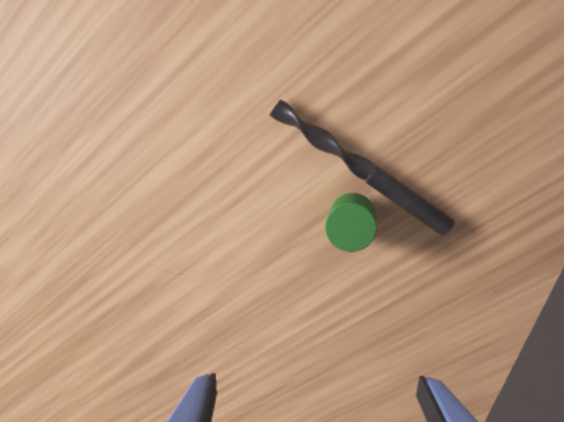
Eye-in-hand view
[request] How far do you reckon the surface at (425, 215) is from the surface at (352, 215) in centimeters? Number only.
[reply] 4.2
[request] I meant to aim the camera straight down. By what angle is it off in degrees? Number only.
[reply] 17
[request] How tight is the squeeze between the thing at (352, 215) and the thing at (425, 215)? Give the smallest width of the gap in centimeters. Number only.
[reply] 0.7
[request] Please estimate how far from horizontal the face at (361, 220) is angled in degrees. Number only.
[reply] 0
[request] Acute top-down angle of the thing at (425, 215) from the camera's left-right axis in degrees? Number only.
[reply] 34
